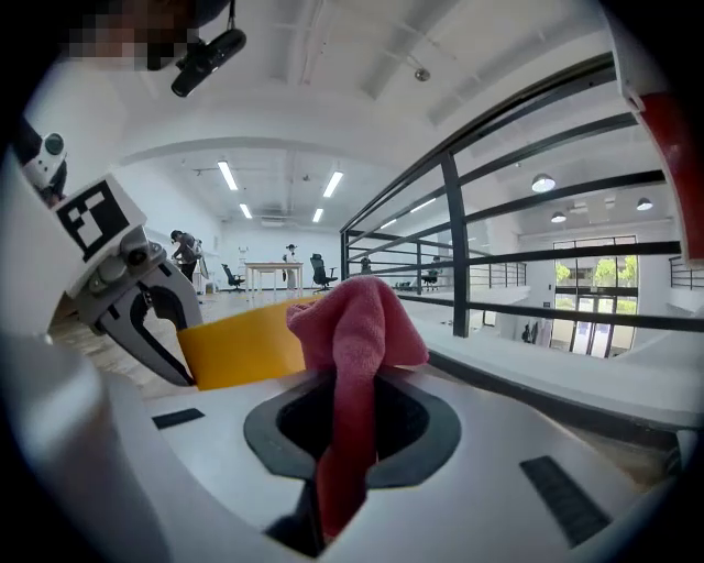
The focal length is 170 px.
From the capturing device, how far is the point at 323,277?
422.5 centimetres

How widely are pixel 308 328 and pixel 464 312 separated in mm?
704

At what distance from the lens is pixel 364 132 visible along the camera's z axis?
6.603ft

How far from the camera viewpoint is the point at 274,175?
371.2 centimetres

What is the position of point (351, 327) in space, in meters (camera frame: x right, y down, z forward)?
(-0.003, 0.026, 0.092)

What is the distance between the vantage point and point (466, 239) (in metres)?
0.612

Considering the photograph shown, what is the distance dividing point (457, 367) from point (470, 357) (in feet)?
0.188

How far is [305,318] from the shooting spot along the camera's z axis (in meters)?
0.100

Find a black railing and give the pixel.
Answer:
[451,238]

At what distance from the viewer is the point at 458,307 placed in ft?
2.081

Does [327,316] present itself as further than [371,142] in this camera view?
No

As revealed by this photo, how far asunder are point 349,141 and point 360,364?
9.052 ft

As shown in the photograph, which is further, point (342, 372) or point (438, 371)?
point (438, 371)

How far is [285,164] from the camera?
340.8cm

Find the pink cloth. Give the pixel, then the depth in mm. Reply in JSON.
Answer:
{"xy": [358, 319], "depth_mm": 92}

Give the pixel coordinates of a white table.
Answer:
(272, 268)

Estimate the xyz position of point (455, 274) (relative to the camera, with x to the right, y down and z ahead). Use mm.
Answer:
(423, -32, 644)

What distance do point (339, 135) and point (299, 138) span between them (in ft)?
1.847

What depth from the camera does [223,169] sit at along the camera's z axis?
8.498ft

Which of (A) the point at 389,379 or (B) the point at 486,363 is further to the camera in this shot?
(B) the point at 486,363
